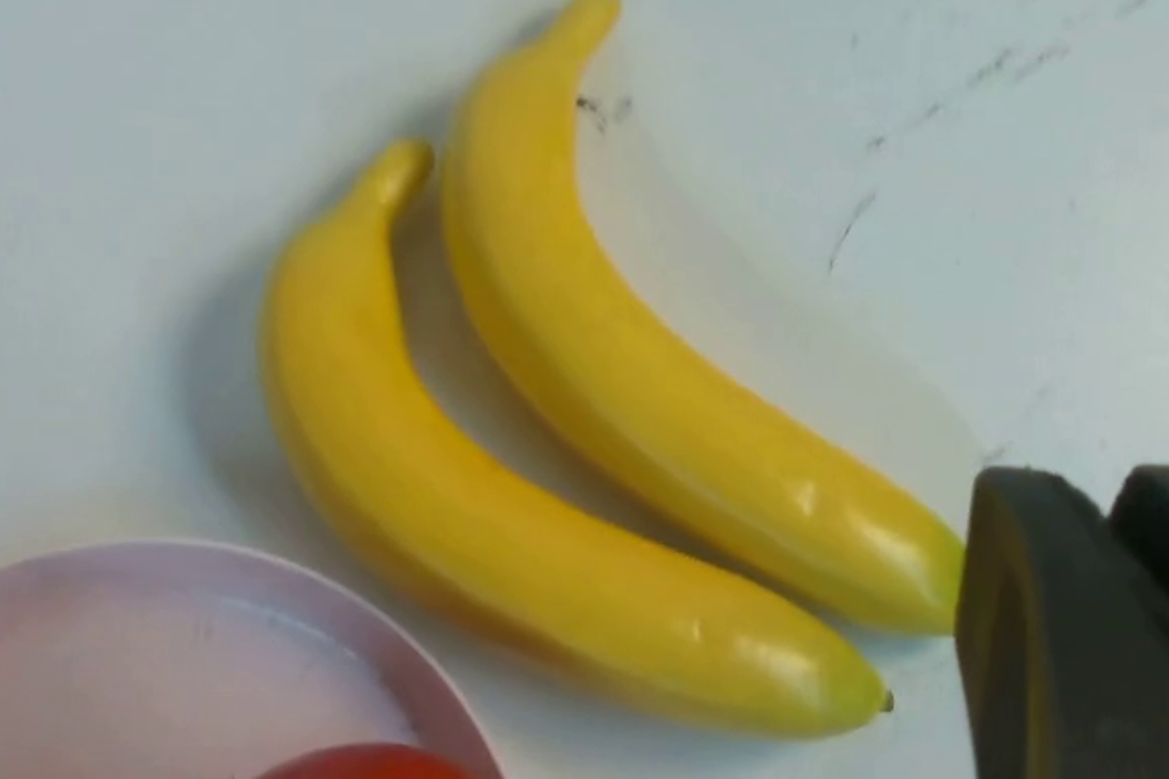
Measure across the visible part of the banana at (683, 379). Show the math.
Real size ≈ 15.1 cm
Edges: (488, 69), (825, 604)
Size in pixels = √((825 - 488)² + (604 - 69)²) = 632 px
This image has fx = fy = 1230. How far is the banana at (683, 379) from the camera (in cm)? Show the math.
Distance = focal length × real size / size in pixels = 1230 × 15.1 / 632 = 29.4 cm
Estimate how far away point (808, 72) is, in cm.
32.9
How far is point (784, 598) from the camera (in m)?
0.279
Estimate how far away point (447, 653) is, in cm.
29.4
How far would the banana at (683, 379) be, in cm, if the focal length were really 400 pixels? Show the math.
Distance = focal length × real size / size in pixels = 400 × 15.1 / 632 = 9.6 cm
